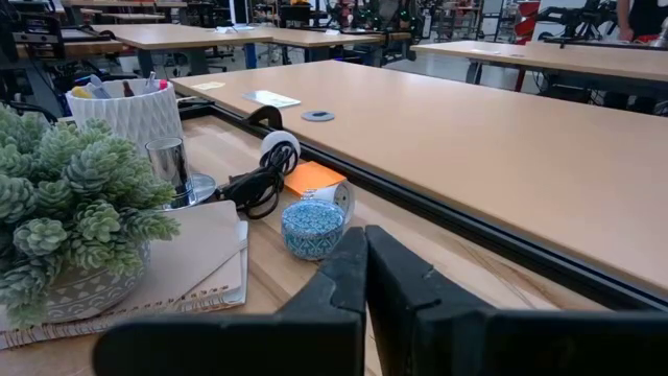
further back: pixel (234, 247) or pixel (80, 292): pixel (234, 247)
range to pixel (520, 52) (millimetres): 2047
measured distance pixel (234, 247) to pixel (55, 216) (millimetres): 148
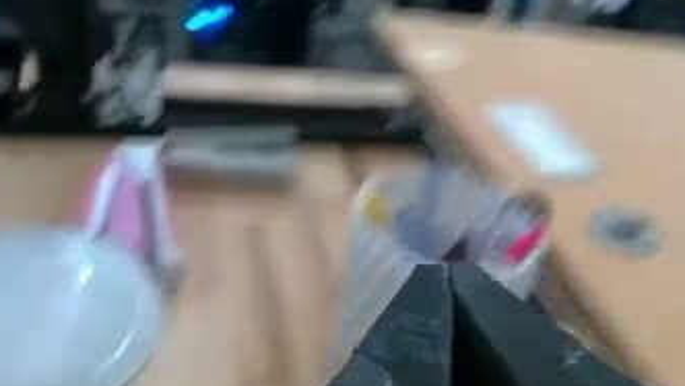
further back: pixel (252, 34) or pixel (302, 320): pixel (252, 34)
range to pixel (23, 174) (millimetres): 591
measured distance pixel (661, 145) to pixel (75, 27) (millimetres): 738
